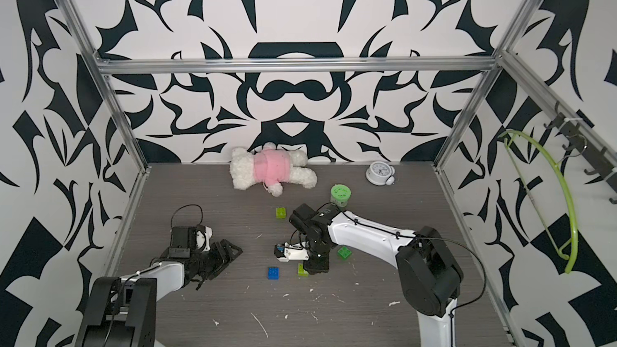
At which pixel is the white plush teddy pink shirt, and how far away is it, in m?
(272, 167), 1.096 m
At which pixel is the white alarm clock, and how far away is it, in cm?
(378, 172), 115.9 cm
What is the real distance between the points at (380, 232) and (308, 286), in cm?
39.8
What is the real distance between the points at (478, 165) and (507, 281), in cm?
37.6
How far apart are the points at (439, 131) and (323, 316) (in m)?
0.801
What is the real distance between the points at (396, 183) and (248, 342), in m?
0.750
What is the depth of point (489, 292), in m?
0.931
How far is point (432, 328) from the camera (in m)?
0.586
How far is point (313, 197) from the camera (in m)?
1.125
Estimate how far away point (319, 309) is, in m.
0.879
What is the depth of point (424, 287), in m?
0.511
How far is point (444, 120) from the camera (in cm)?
113.8
